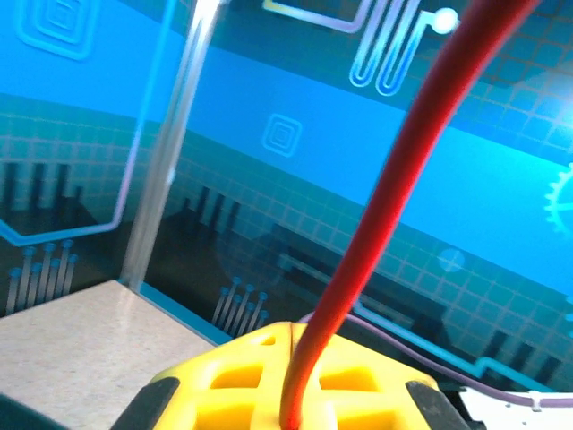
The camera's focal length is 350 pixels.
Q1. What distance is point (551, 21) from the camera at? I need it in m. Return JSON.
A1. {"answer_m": 0.532}

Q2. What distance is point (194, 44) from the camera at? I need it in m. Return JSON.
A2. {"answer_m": 0.746}

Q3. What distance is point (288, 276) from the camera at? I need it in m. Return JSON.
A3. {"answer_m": 0.757}

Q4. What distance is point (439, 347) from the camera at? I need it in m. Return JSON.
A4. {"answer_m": 0.657}

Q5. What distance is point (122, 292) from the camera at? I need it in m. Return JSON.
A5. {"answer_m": 0.824}

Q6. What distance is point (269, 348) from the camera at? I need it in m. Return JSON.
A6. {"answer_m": 0.075}

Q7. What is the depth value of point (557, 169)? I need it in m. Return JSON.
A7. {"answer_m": 0.552}

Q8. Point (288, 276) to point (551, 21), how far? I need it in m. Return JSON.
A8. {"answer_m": 0.632}

